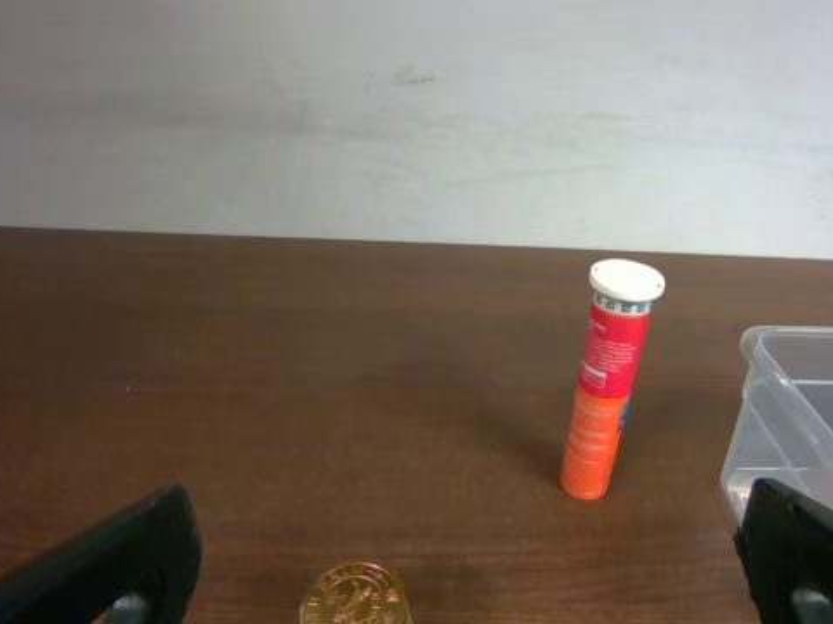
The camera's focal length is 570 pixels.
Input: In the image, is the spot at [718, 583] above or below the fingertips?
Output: Below.
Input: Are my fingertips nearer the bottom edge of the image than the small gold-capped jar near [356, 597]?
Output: No.
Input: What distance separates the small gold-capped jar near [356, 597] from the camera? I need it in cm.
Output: 21 cm.
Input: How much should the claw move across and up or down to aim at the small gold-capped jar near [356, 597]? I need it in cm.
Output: 4 cm to the left, then 11 cm down.
